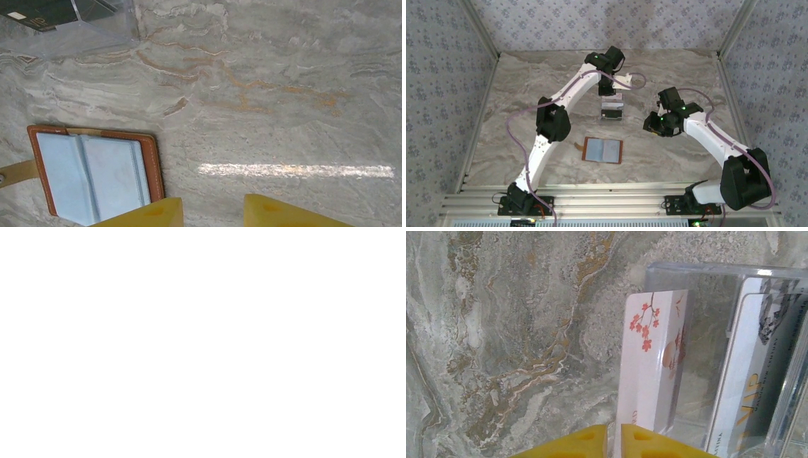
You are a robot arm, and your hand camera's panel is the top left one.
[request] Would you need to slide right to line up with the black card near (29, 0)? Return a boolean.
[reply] False
